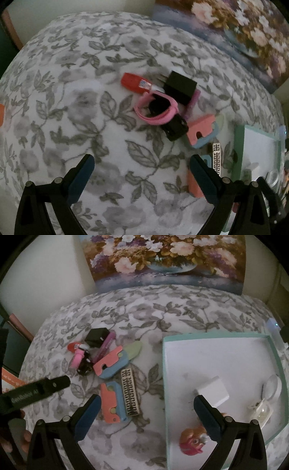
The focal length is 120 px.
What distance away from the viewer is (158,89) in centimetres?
19.0

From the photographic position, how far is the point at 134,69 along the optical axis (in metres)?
0.213

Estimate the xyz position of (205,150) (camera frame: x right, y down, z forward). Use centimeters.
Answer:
(10.8, 5.7, 18.3)

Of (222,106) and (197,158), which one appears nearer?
(197,158)

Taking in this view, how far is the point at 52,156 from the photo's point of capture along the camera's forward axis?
0.481 ft

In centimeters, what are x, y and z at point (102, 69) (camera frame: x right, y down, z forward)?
(-8.1, -9.5, 20.8)

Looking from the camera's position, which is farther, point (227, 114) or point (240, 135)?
point (227, 114)

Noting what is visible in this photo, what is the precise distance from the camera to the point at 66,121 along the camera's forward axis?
0.169 metres

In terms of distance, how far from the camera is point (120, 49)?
0.230 meters

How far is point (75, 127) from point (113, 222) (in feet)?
0.551

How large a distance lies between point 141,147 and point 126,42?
23.9 centimetres

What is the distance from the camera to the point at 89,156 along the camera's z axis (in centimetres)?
9.6

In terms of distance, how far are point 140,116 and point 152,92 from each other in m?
0.042

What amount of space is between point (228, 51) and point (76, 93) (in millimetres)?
458

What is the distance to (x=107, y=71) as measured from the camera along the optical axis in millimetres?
207

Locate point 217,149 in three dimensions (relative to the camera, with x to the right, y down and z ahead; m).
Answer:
(0.125, 0.054, 0.170)

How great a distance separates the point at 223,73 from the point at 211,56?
6.0 centimetres

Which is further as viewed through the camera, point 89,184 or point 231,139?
point 231,139

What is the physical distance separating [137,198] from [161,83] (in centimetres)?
19.2

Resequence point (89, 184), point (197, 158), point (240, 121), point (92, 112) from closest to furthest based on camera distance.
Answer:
1. point (197, 158)
2. point (89, 184)
3. point (92, 112)
4. point (240, 121)

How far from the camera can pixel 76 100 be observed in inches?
7.16

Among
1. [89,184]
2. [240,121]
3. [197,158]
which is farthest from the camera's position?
[240,121]

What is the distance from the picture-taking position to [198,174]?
0.088 m
